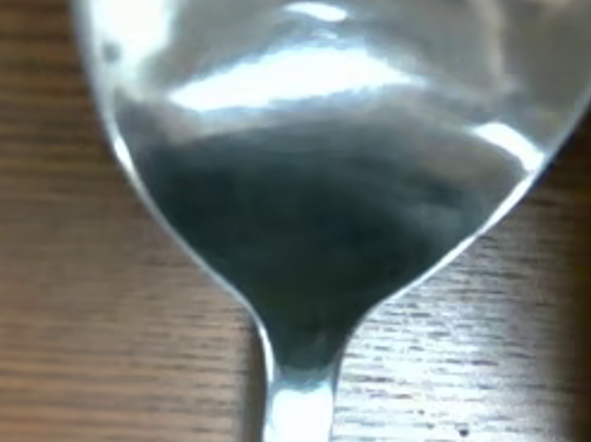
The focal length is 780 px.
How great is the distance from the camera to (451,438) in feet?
0.326

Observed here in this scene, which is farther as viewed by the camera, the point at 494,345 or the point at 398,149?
the point at 494,345

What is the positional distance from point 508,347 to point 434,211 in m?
0.027

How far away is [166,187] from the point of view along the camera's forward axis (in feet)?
0.234

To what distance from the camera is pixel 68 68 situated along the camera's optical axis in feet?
0.234

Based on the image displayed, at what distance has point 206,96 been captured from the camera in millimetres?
65

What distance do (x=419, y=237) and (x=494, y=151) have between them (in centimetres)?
1.1

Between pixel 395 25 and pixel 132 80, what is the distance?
0.023 metres

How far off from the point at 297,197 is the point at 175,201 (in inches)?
0.45

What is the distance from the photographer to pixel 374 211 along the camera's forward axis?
0.237ft

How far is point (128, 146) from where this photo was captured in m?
0.069

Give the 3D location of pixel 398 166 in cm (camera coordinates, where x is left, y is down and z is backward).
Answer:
(-0.9, -0.5, -6.9)

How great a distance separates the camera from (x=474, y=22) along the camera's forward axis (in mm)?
62

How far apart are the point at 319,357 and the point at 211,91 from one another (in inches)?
1.32

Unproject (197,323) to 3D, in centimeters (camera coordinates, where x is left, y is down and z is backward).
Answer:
(1.1, 1.1, -8.9)

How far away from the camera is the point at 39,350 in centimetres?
9.1

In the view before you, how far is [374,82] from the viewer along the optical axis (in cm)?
6.4

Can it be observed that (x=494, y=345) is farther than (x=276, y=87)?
Yes

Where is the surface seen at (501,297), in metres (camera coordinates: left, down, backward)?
(-0.022, 0.008, -0.087)

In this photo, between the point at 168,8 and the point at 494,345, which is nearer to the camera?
the point at 168,8
